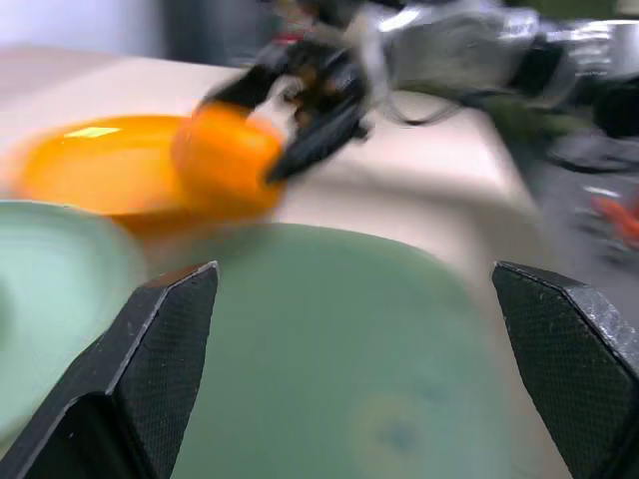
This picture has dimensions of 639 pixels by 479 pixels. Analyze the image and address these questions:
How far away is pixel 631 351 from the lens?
0.199 ft

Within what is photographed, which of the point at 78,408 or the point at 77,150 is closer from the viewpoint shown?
the point at 78,408

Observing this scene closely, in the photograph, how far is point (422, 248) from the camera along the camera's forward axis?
0.289 metres

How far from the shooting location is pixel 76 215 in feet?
0.841

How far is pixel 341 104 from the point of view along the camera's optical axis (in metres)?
0.238

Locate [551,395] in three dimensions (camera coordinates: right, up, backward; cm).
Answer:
(4.5, -3.0, -7.6)

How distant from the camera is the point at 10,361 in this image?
0.187 meters

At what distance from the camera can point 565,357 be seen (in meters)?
0.072

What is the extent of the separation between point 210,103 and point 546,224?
278mm

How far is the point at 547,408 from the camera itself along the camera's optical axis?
0.078 metres

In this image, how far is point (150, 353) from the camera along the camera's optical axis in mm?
65

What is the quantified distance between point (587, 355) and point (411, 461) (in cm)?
12.3

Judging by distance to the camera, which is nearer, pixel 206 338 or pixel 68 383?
pixel 68 383

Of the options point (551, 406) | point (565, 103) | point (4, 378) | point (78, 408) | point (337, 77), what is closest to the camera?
point (78, 408)

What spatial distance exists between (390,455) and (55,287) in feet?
0.670

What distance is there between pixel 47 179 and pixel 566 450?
378mm

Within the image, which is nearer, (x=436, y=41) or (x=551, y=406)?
(x=551, y=406)

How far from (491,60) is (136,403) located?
1.065 ft

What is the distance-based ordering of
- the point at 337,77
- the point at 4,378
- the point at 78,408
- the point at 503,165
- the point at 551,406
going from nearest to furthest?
the point at 78,408, the point at 551,406, the point at 4,378, the point at 337,77, the point at 503,165

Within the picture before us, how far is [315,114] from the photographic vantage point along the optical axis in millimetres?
252

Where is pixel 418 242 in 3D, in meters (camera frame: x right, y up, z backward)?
(0.074, -0.001, -0.295)

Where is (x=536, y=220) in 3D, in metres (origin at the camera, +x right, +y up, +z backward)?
(0.181, 0.018, -0.326)

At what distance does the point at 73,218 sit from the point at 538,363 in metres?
0.276
